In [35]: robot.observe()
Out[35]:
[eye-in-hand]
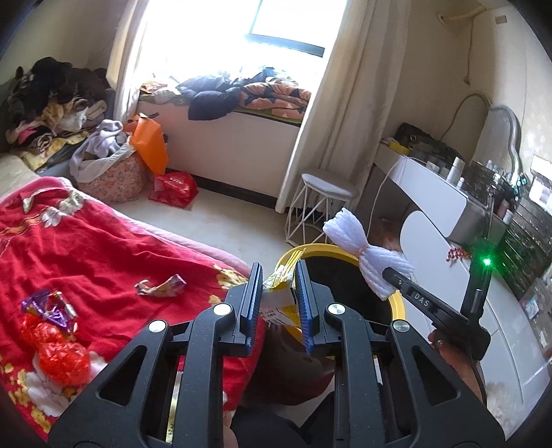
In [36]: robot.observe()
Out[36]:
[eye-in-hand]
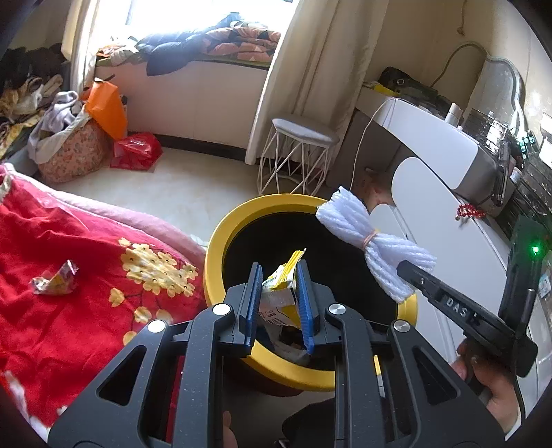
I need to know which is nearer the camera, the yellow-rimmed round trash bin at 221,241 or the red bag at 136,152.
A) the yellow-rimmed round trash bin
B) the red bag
A
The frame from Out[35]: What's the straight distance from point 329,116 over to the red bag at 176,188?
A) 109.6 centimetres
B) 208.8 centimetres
A
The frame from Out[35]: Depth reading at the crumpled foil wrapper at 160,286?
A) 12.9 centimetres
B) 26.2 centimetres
B
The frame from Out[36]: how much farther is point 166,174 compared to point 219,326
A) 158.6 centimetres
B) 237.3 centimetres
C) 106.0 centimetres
C
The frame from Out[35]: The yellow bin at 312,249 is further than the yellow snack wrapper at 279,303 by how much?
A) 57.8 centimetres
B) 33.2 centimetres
B
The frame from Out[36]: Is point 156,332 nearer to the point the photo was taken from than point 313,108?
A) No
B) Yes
B
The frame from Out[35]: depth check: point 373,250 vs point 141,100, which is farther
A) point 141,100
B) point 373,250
A
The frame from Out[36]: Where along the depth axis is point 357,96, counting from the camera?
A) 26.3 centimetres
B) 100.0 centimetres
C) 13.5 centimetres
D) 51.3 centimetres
B
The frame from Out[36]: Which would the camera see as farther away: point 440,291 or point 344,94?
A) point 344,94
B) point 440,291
A
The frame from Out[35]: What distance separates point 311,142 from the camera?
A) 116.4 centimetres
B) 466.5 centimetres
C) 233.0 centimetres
A
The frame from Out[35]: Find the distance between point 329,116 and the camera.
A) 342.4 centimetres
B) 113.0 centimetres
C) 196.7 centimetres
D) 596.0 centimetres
B
